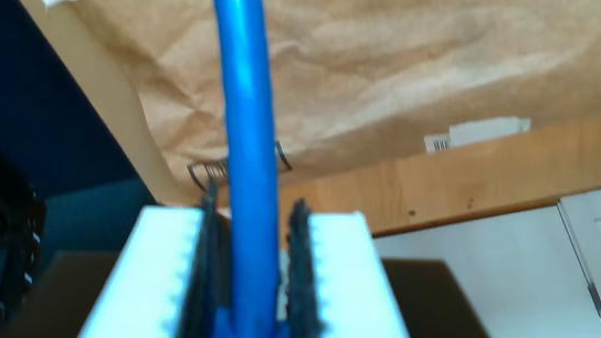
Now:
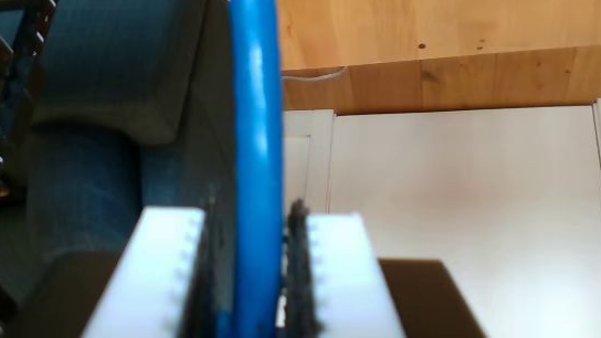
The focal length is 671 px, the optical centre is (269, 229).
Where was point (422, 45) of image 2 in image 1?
[412, 212]
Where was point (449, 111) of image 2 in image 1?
[420, 229]
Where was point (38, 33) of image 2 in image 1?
[24, 274]
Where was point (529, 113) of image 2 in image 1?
[499, 221]
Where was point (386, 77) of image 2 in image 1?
hidden
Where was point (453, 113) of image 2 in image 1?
[425, 231]
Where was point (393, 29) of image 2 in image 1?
[382, 202]
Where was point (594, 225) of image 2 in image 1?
[590, 325]
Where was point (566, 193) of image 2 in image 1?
[554, 296]
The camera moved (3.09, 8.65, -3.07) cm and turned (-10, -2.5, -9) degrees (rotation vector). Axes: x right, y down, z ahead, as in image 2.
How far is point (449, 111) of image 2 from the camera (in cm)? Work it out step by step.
In image 1: (420, 229)
Lens distortion: small
Corrected for the turn = (420, 229) rotated by (10, 2.5, 9) degrees = (461, 137)
Parallax in y = 137 - 111 = 26 px
Pixels from centre = 137 - 229 = -92 px
Depth = (focal length * move down - pixels from centre * move ahead) / parallax = (671 * 8.65 - (-92) * (-3.07)) / 26 = (5804.15 - 282.44) / 26 = 5521.71 / 26 = 212.4 cm
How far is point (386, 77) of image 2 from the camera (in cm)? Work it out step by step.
In image 1: hidden, so can't triangulate
Depth by eye ~ 208.4 cm
